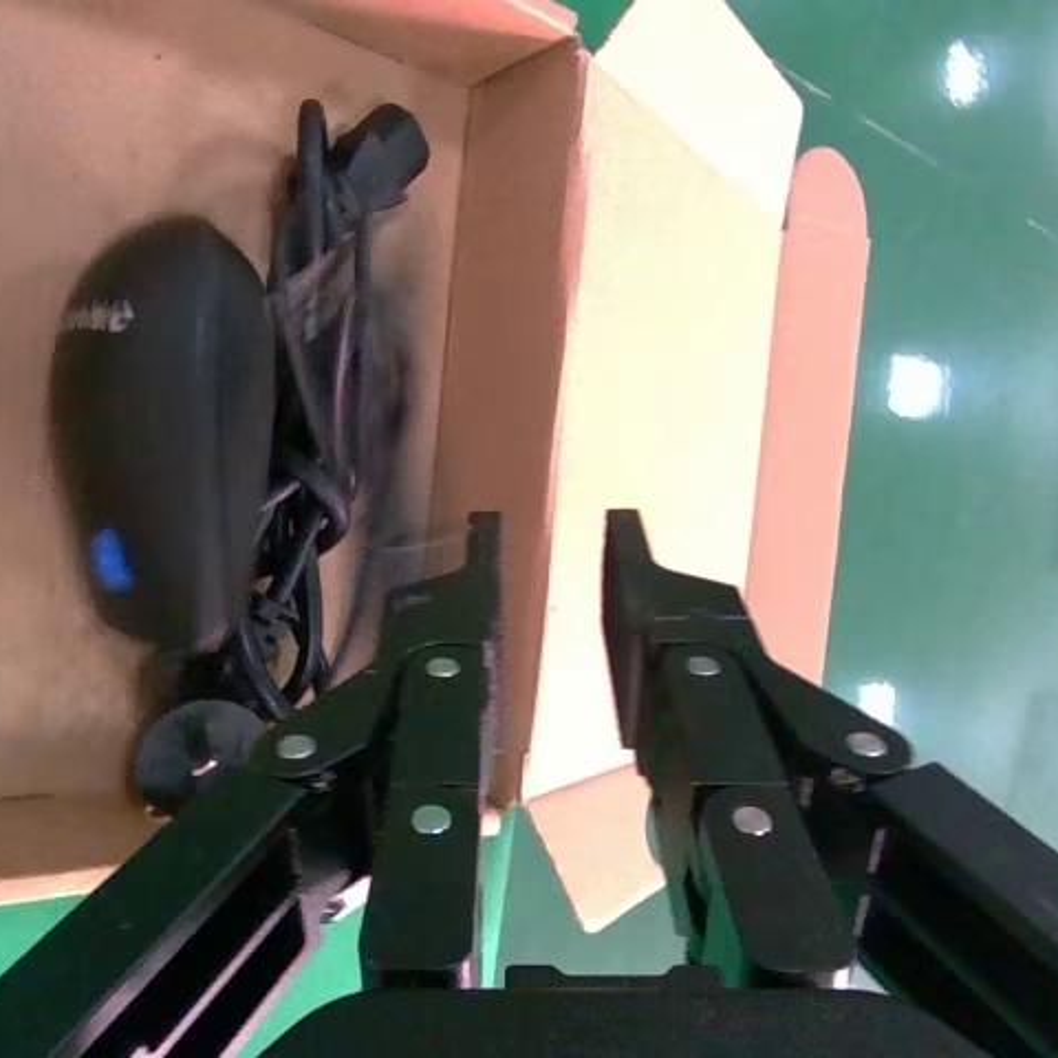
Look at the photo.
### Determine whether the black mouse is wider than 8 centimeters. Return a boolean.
false

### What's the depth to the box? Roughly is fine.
23 centimeters

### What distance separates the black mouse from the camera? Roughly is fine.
21 centimeters

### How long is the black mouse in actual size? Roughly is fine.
10 centimeters

